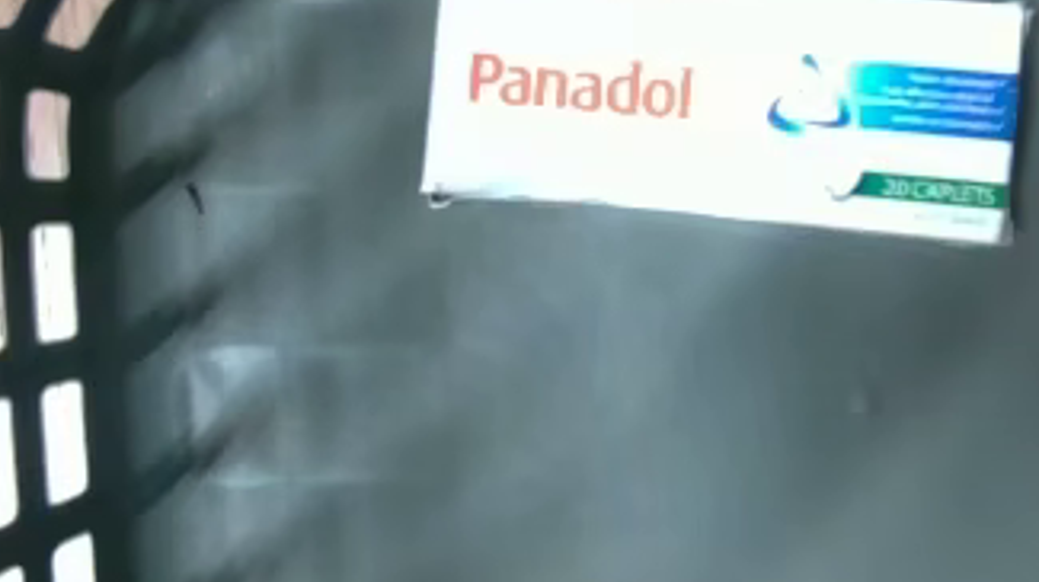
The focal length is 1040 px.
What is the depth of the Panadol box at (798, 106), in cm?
21.5
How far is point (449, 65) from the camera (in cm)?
21.9
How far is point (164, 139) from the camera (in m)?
0.244
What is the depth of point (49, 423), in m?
0.223
